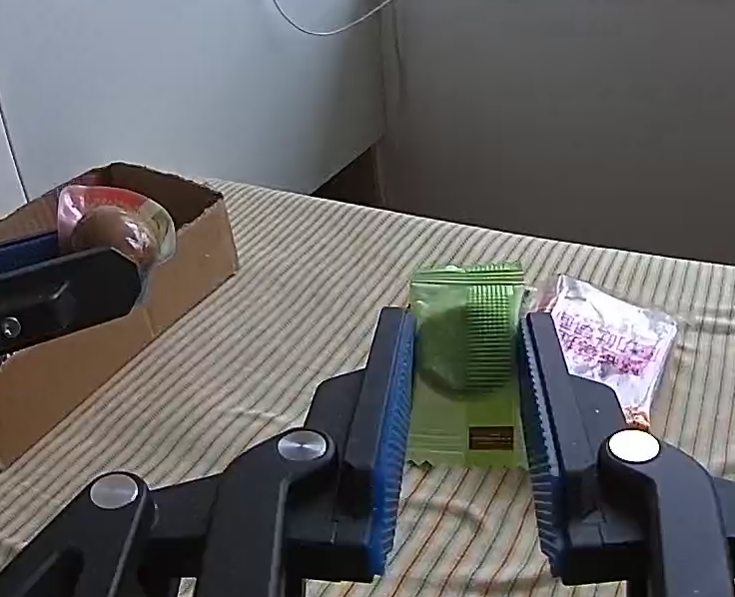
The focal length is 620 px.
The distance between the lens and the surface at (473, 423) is 0.120 meters.
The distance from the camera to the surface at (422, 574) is 0.260 meters.
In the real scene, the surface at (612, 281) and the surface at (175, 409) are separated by 0.303 meters, point to point.
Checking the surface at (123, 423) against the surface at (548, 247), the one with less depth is the surface at (123, 423).
